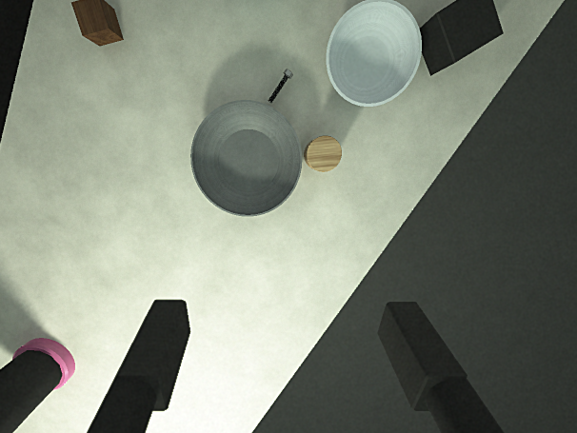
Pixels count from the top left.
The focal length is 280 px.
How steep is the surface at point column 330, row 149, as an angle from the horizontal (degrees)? 0°
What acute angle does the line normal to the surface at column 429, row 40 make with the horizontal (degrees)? 0°
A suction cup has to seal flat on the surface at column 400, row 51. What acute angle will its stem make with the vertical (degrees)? 46°
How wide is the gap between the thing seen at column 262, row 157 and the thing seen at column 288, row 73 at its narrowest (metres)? 0.018 metres
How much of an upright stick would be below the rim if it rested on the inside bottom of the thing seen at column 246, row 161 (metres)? 0.029 metres
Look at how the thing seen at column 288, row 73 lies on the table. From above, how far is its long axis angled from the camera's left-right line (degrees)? 53°
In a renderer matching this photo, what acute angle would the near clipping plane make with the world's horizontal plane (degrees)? 12°
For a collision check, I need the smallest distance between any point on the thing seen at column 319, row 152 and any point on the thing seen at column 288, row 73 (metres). 0.063 metres
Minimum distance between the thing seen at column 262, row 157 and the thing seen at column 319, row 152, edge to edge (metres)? 0.005 metres
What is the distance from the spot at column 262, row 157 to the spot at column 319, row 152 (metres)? 0.077 metres
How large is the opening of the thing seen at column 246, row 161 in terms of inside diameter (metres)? 0.126 metres
